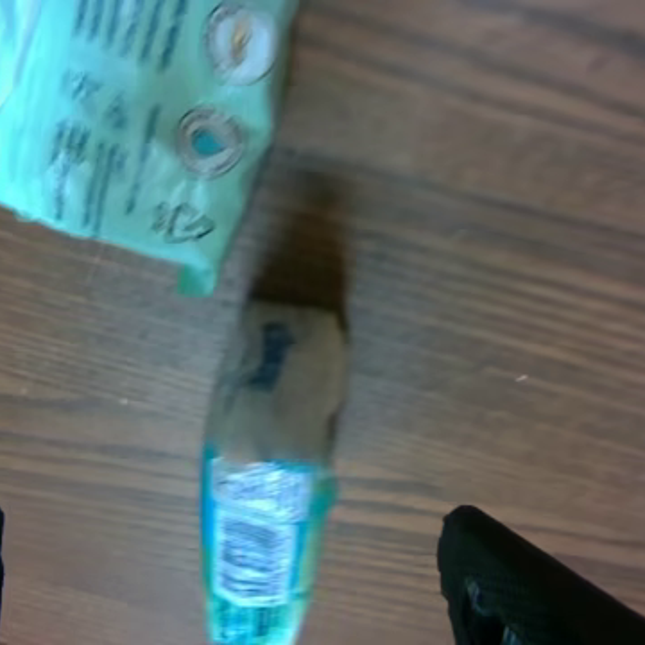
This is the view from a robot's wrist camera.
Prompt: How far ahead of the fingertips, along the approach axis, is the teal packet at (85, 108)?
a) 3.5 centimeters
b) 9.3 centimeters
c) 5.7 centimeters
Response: a

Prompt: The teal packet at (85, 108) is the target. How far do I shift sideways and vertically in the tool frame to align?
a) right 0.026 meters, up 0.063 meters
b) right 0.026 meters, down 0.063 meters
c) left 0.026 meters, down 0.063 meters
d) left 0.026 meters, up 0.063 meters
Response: d

